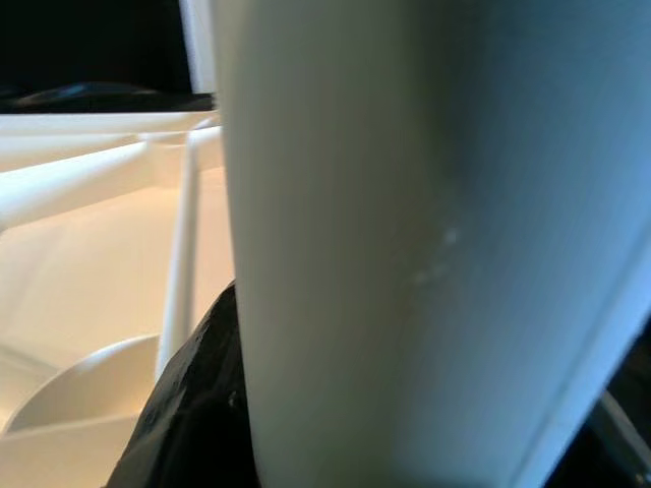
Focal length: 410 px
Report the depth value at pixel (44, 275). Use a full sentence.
The camera is separated from pixel (44, 275) by 0.226 metres.
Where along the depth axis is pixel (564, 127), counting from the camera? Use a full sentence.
The camera sees pixel (564, 127) at a depth of 0.047 metres.
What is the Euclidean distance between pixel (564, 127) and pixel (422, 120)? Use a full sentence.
Measured in 3D, the distance from pixel (564, 127) to pixel (422, 120) is 0.016 metres.
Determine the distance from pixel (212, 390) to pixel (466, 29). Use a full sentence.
The vector from pixel (212, 390) to pixel (466, 29) has a length of 0.057 metres.
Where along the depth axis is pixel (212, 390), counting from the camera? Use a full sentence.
Pixel (212, 390) appears at a camera distance of 0.060 metres.
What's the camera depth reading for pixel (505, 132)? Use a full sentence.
In this image, the depth of pixel (505, 132) is roughly 0.047 metres.
